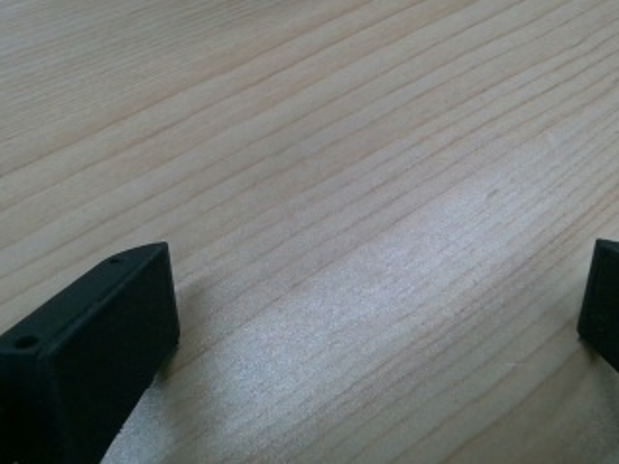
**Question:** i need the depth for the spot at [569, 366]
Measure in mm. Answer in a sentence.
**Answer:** The spot at [569, 366] lies at roughly 114 millimetres from the camera.

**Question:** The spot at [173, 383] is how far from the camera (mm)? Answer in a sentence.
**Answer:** The depth of the spot at [173, 383] is 106 millimetres.

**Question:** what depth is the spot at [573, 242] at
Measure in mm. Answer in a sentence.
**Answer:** Judging by eye, the spot at [573, 242] is 129 millimetres from the camera.

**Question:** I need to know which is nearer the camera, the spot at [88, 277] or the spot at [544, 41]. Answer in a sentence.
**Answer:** Of the spot at [88, 277] and the spot at [544, 41], the lower depth value goes to the spot at [88, 277].

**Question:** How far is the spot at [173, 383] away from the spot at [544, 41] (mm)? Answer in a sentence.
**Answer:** The straight-line distance between the spot at [173, 383] and the spot at [544, 41] is 184 millimetres.

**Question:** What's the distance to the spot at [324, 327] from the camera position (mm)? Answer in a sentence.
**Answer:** Along the camera's viewing axis, the spot at [324, 327] is 122 millimetres out.

